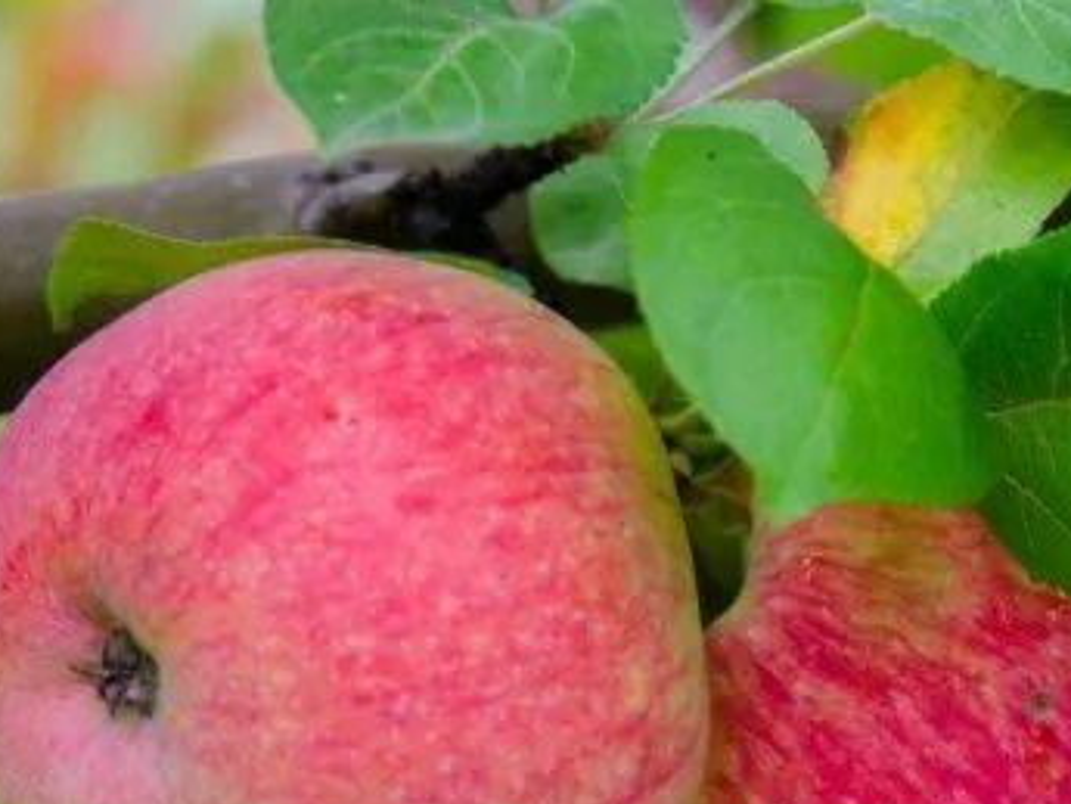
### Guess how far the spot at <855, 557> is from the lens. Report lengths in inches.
17.5 inches

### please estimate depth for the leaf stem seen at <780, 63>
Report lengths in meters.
0.448 meters

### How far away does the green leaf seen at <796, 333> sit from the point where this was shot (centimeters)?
39.3 centimeters

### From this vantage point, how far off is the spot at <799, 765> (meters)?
0.446 meters

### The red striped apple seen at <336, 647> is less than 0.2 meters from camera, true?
no

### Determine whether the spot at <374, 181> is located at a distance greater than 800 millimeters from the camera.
no

